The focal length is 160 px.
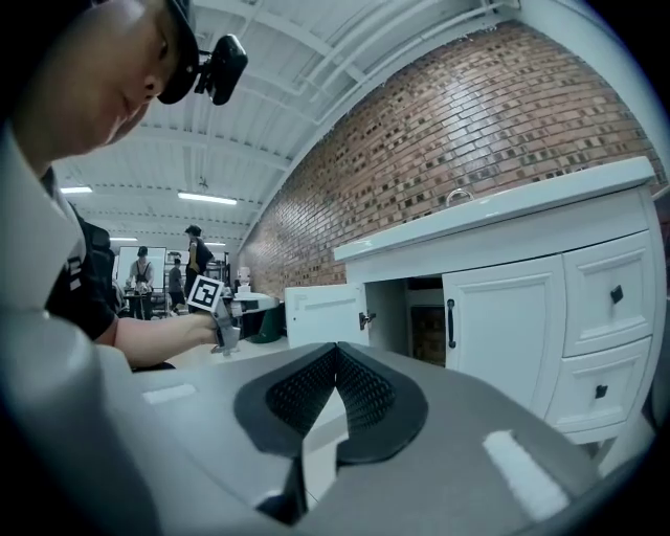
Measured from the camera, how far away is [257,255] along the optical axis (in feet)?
12.18

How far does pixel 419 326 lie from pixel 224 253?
5.03m

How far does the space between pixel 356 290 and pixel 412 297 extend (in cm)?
46.2

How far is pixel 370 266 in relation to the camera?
1.751 ft

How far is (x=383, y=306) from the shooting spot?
0.66 metres

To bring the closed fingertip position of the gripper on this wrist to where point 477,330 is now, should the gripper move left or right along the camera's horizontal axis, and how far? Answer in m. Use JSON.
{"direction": "right", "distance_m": 0.336}

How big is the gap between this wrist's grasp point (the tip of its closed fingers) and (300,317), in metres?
0.32

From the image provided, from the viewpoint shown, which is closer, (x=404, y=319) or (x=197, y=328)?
(x=197, y=328)

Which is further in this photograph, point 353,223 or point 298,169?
point 298,169

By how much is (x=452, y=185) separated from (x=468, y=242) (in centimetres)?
58.6

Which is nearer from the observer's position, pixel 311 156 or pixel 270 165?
pixel 311 156

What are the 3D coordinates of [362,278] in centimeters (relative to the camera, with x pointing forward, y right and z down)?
(55.7, 9.4, 4.8)

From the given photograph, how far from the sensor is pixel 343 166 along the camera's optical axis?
1.32 meters

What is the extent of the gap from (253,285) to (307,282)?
2.95m

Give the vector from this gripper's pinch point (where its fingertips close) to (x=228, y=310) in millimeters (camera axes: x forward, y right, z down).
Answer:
(183, -221, 42)

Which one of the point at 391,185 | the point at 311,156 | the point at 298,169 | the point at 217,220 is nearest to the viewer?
the point at 391,185

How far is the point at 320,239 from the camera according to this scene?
1.57 meters

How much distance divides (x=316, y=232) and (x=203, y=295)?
142.7 centimetres

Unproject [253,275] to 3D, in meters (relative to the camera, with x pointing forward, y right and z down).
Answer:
(3.935, -2.206, 0.275)

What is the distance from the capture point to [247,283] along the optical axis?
155.08 inches

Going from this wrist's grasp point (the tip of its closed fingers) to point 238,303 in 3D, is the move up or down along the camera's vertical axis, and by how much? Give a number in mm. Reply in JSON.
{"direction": "down", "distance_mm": 27}

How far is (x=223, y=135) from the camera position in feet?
5.48

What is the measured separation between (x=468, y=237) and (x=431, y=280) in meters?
0.49

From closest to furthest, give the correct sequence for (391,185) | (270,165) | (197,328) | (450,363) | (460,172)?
(197,328)
(450,363)
(460,172)
(391,185)
(270,165)

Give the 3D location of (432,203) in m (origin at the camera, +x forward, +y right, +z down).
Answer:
(0.756, 0.528, -0.340)

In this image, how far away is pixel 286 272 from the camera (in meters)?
2.22

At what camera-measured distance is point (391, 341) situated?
664 millimetres
